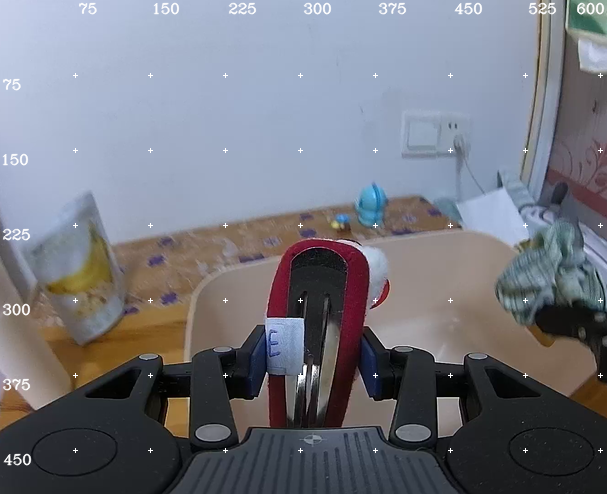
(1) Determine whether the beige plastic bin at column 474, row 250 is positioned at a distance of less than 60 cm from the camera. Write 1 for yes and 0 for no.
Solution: 1
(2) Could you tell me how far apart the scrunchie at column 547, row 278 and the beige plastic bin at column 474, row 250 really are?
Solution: 18 cm
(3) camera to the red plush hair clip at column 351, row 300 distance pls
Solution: 13 cm
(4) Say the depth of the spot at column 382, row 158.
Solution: 62 cm
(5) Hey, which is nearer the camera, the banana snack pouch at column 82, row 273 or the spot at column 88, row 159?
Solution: the banana snack pouch at column 82, row 273
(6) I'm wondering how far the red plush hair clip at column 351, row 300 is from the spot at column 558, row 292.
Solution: 12 cm
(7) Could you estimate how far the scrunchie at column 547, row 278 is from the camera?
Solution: 15 cm
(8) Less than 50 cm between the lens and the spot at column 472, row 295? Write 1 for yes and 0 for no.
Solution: 1
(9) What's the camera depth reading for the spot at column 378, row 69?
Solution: 53 cm
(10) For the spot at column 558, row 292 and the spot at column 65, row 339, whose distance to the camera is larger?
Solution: the spot at column 65, row 339
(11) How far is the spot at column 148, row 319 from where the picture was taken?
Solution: 39 cm
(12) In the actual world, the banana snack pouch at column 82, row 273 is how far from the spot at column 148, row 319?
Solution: 10 cm
